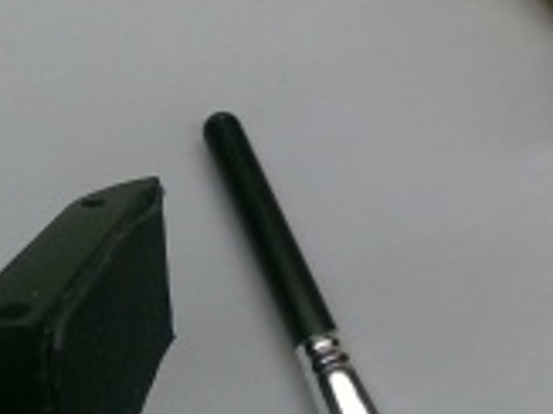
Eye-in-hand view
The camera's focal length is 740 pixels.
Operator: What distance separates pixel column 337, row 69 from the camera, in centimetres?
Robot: Looks like 24.2 cm.
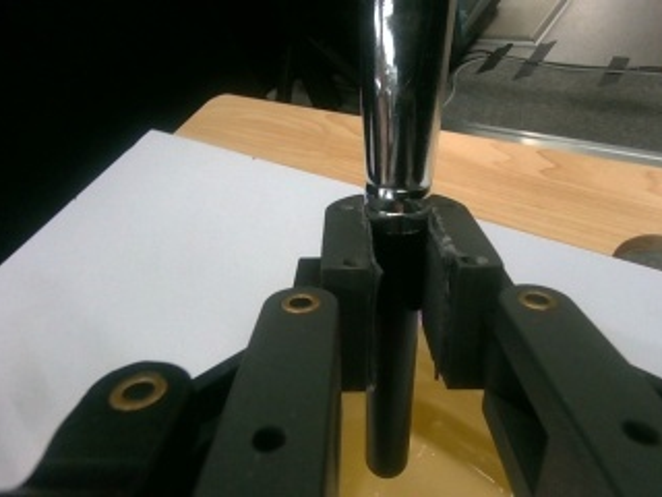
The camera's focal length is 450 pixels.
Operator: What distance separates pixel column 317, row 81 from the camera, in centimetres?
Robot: Looks like 147.3 cm.
